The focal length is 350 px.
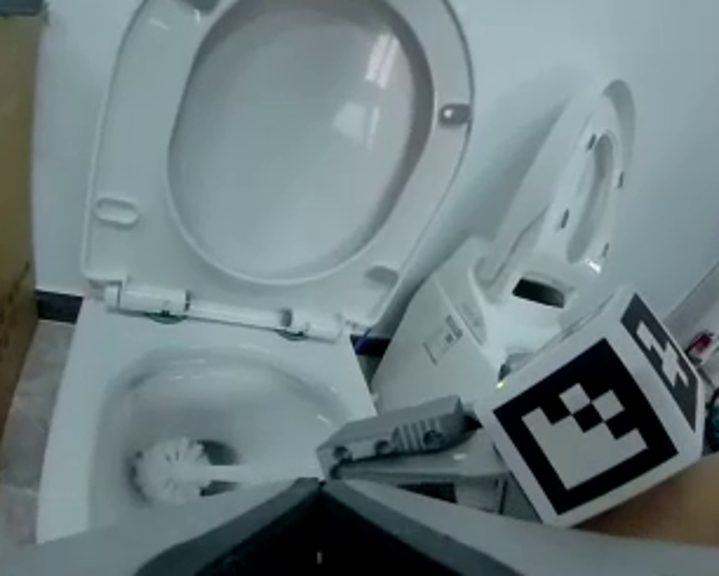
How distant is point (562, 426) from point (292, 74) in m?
0.319

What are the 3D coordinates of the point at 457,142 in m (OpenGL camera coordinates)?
(0.106, 0.156, -0.367)

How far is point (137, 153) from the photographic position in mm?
252

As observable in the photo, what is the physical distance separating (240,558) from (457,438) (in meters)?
0.161

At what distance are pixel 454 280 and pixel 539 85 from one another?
0.469m

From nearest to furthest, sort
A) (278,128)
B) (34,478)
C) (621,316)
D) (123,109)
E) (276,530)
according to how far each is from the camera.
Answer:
1. (276,530)
2. (621,316)
3. (123,109)
4. (278,128)
5. (34,478)

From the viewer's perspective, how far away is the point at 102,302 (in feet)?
1.073

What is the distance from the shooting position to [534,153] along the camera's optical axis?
31.37 inches

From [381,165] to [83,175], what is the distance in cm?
51.7

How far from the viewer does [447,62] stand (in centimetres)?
31.6

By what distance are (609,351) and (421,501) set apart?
0.272ft

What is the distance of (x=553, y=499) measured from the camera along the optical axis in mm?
118

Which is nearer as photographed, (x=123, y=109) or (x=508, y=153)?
(x=123, y=109)

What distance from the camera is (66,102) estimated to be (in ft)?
1.354

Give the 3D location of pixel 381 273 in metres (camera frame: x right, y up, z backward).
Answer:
(0.027, 0.017, -0.428)

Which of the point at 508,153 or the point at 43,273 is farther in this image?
the point at 508,153

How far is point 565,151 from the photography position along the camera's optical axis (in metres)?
0.622

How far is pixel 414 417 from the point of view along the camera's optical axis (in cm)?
21.1

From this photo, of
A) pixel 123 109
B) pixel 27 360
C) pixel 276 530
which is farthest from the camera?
pixel 27 360

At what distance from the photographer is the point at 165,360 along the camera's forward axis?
35.5 centimetres

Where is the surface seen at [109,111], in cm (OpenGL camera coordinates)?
(-19.3, 14.4, -22.5)

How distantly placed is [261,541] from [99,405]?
287mm

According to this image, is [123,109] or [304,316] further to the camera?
[304,316]
